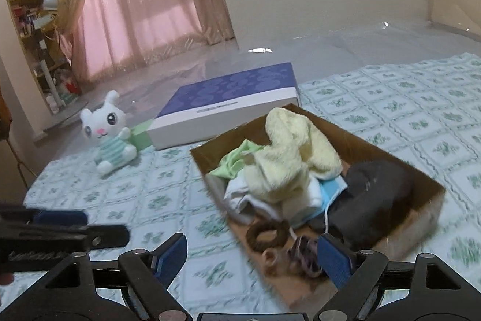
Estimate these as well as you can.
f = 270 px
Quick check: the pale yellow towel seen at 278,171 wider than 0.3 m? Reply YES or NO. NO
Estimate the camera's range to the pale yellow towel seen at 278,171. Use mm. approximately 302 mm
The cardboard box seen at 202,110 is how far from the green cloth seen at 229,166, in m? approximately 0.235 m
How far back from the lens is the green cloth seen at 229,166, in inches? approximately 16.9 in
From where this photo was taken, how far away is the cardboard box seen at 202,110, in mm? approximately 608 mm
